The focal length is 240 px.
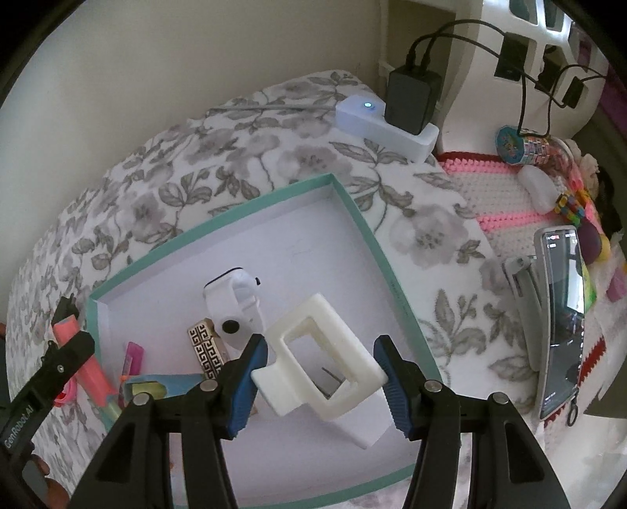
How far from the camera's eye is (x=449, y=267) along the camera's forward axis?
0.18 m

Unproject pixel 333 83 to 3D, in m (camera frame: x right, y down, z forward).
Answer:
(0.024, -0.305, 0.292)

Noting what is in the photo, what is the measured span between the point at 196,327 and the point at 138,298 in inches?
3.83

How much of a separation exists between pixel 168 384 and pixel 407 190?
0.24m

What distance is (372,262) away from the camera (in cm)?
18.0

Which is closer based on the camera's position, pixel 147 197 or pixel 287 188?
pixel 287 188

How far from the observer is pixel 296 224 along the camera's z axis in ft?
0.66

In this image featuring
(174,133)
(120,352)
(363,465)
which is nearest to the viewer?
(363,465)

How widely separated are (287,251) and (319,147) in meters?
0.13

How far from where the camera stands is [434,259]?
0.18m

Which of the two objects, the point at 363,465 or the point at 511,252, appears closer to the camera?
the point at 363,465

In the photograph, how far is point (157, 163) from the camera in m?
0.27

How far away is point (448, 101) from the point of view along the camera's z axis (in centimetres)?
17.6

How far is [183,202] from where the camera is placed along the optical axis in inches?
9.18

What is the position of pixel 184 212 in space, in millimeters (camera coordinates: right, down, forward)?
(-144, -68, 227)

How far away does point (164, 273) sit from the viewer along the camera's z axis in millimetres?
201

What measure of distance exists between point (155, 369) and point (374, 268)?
210mm
